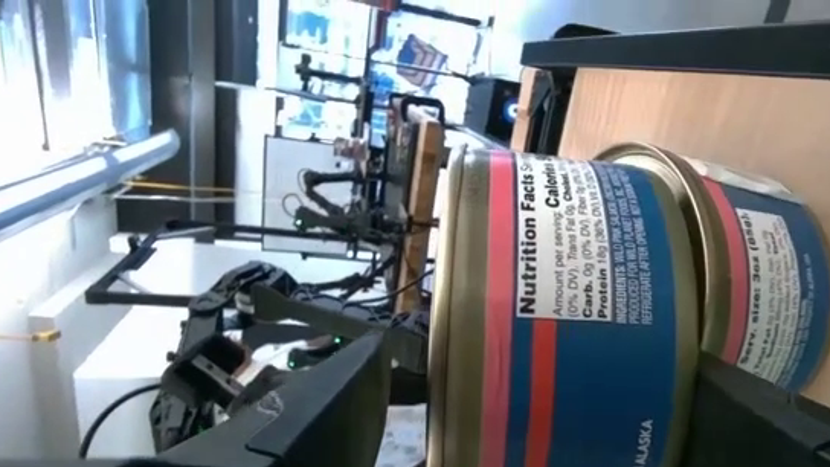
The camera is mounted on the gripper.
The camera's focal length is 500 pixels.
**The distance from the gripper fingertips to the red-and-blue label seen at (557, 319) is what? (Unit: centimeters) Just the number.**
2.6

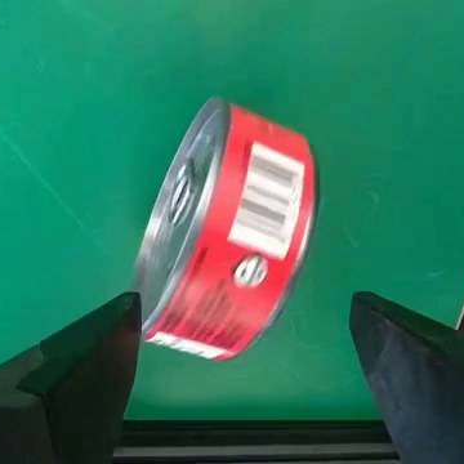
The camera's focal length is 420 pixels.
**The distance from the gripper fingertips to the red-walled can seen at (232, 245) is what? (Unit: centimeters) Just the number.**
1.8

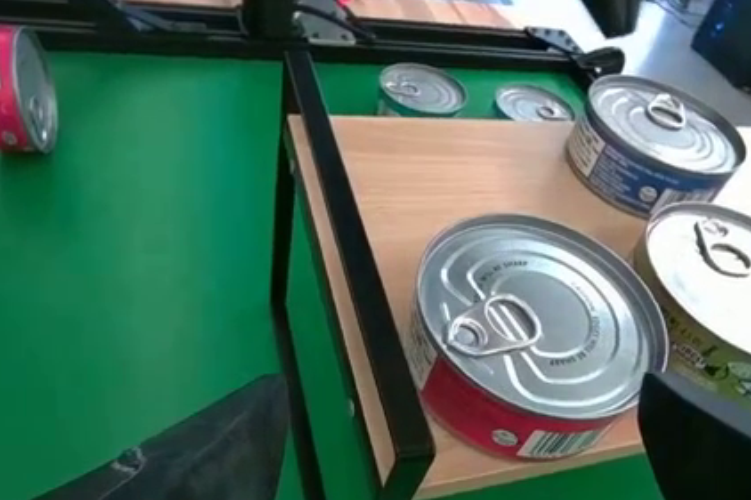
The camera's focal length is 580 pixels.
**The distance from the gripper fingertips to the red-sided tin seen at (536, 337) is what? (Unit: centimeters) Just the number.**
7.7

